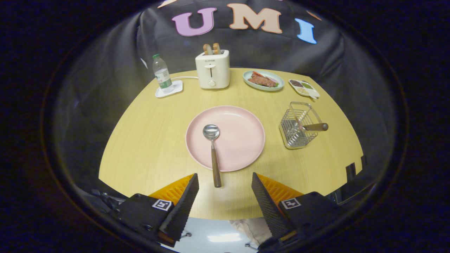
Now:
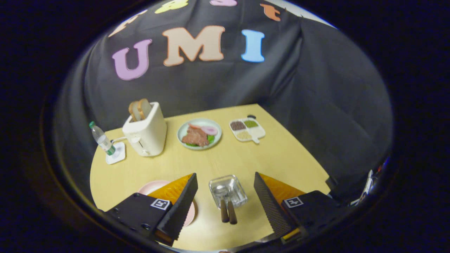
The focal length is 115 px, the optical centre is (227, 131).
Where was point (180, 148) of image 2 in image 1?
[244, 87]
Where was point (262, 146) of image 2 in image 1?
[317, 104]
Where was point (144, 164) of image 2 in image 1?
[205, 95]
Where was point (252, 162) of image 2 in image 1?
[310, 112]
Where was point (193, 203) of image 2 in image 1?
[258, 131]
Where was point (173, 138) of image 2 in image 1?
[237, 80]
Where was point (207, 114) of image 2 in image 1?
[266, 71]
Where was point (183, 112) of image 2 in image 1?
[242, 67]
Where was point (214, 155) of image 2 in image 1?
[278, 98]
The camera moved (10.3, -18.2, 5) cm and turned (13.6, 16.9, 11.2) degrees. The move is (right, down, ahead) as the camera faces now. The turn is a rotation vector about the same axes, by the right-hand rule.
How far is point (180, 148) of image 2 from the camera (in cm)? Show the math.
In image 1: (244, 87)
Lens distortion: too large to triangulate
Depth ≈ 45.9 cm
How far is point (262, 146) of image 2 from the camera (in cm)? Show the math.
In image 1: (317, 104)
Lens distortion: too large to triangulate
Depth ≈ 51.3 cm
